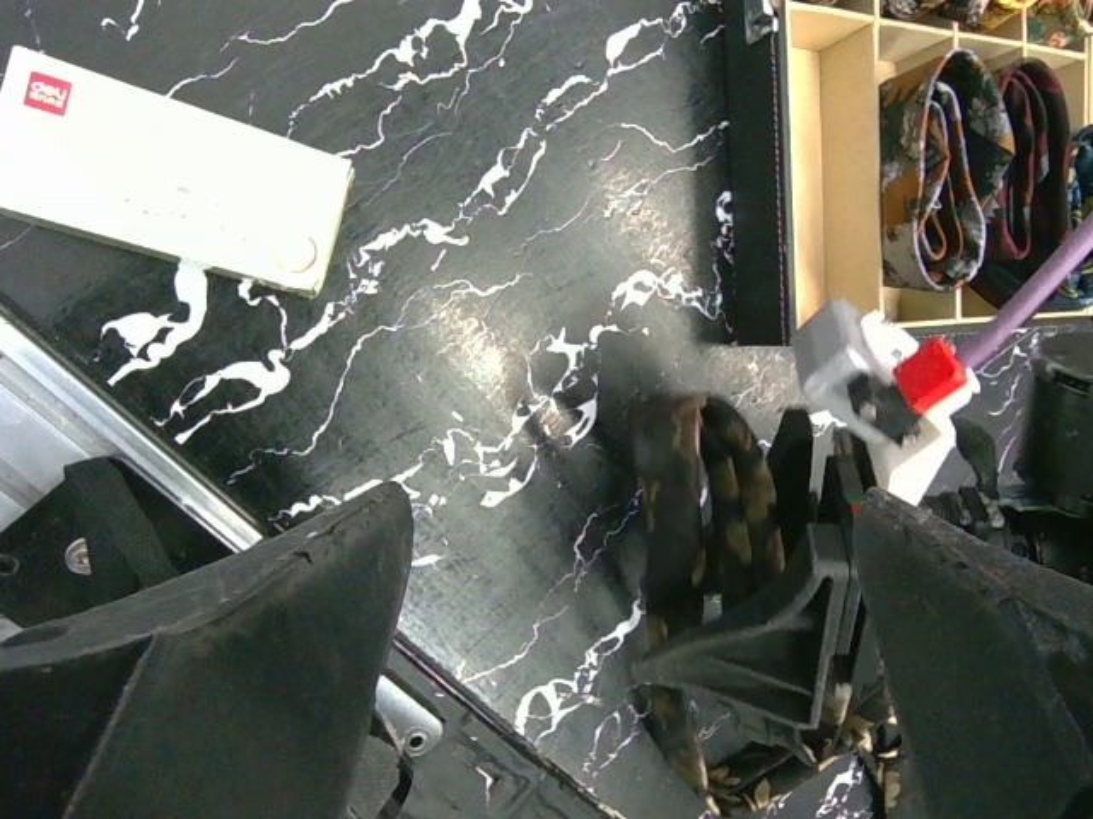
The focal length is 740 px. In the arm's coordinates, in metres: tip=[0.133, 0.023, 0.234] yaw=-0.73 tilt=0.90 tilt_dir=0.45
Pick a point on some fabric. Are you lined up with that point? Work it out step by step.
Fabric: at (945, 115)
Where the gripper would land if lowered vertically: (430, 424)
Gap right in the image ≈ 0.247 m
Gap up in the image ≈ 0.159 m
Image right, in the arm's axes = (cos(yaw), sin(yaw)) = (cos(-0.73), sin(-0.73)) = (0.745, -0.667)
Image up, in the arm's axes = (-sin(yaw), cos(yaw)) = (0.667, 0.745)
Move = gap right × image right + gap up × image up = 0.247 × (0.745, -0.667) + 0.159 × (0.667, 0.745) = (0.290, -0.046) m
New position = tip + move = (0.133, 0.023) + (0.290, -0.046) = (0.423, -0.023) m
Length of the move = √(0.290² + (-0.046)²) = 0.294 m
Lined up (within 0.02 m)? 0.294 ≥ 0.02, so no
